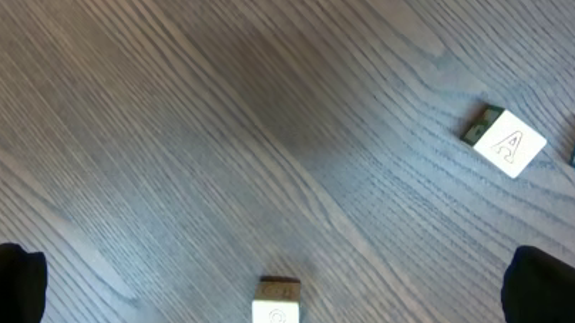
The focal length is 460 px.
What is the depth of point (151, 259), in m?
0.342
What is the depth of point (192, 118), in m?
0.327
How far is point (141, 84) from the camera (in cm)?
33.1
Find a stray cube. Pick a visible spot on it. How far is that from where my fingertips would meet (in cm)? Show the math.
Where the fingertips would meet: at (252, 272), depth ≈ 9.5 cm
Stray cube: at (275, 305), depth ≈ 30.1 cm
Forward = object depth - fingertip depth = 30.1 - 9.5 = 20.6 cm
Right of the fingertips ≈ 1.3 cm
Down from the fingertips ≈ 9.4 cm
Straight-line distance = sqrt(forward^2 + right^2 + down^2) = sqrt(20.6^2 + 1.3^2 + 9.4^2) = 22.7 cm
